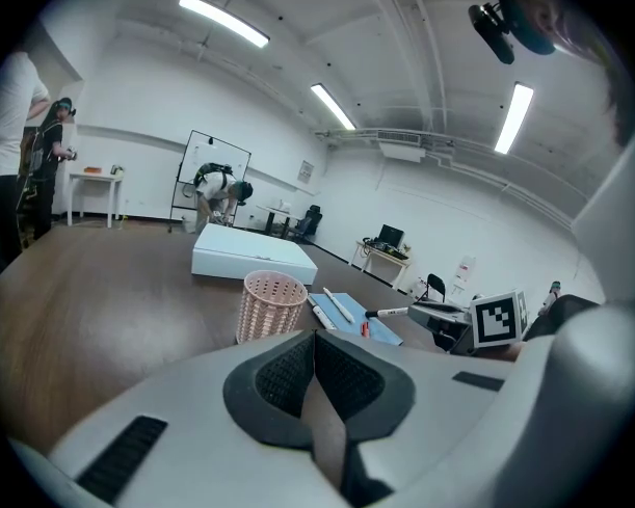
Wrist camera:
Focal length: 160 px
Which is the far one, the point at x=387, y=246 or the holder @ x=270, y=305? point at x=387, y=246
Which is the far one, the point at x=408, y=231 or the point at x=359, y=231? point at x=359, y=231
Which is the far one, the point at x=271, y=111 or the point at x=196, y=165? point at x=271, y=111
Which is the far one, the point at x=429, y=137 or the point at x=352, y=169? point at x=352, y=169
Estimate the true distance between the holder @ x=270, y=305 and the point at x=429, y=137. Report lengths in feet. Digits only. 12.8
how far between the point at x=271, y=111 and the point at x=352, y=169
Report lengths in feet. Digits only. 8.2
